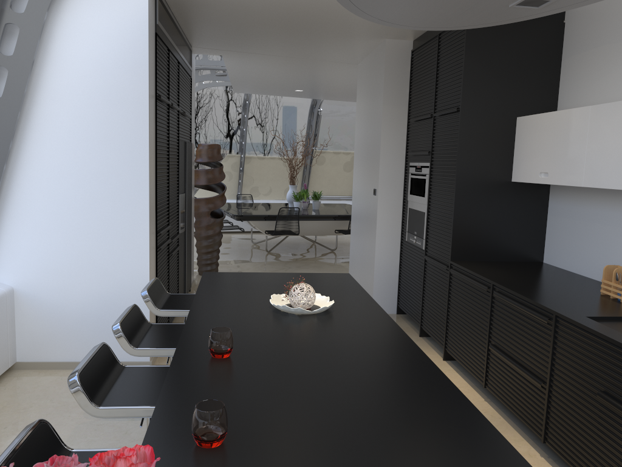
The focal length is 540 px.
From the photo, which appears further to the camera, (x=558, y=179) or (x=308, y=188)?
(x=308, y=188)

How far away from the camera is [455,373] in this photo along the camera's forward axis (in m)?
4.28

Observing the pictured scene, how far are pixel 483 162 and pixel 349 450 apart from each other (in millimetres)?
3393

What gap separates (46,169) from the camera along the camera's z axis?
3.89 meters

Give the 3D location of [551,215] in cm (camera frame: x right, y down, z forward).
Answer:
(198, -15, 442)

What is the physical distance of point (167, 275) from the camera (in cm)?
492

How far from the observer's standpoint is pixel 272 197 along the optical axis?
41.7 feet

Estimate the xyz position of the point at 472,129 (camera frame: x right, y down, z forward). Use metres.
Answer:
(1.29, -0.83, 4.31)

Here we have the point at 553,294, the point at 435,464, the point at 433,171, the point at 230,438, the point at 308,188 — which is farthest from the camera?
the point at 308,188

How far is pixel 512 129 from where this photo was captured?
435 centimetres

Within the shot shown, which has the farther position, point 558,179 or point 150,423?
point 558,179

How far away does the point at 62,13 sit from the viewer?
3765 millimetres

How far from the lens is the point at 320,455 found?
4.61 feet

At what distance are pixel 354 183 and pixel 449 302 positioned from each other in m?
2.97

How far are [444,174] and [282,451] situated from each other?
3.57 m

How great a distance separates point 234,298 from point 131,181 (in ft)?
4.98

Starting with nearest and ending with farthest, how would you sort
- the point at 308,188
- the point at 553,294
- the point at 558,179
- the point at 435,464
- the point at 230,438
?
the point at 435,464 → the point at 230,438 → the point at 553,294 → the point at 558,179 → the point at 308,188

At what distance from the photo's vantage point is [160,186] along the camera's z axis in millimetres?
4420

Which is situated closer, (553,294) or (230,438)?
(230,438)

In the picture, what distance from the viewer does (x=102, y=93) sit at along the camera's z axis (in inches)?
152

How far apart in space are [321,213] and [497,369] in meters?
5.99

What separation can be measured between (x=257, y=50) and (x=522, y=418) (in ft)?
15.9

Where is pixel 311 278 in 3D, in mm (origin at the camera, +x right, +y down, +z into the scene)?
(6, 299, 3555)
